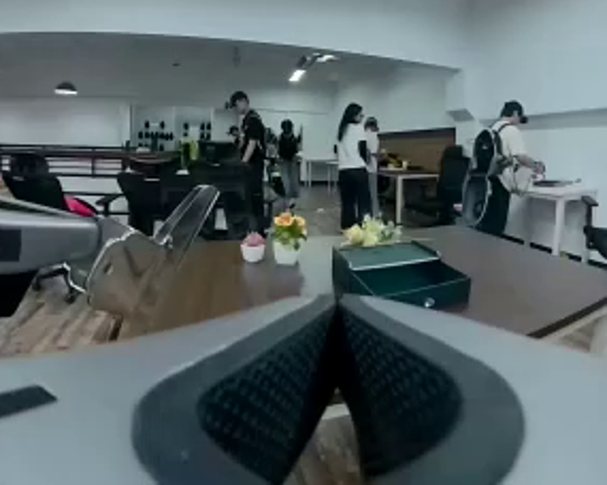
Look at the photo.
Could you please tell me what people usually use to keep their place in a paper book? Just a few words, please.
A bookmark

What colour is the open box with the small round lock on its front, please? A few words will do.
Dark green

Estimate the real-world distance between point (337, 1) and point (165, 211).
261 cm

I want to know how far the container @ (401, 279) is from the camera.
77 cm

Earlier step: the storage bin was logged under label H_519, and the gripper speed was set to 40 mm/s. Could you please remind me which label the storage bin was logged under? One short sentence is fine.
The storage bin was logged under label H_519.

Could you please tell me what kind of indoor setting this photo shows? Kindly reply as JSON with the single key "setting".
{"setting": "open-plan office or workroom"}

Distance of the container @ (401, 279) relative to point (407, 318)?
71 cm

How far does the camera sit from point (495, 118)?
294 cm

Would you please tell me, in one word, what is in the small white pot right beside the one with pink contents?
Flowers

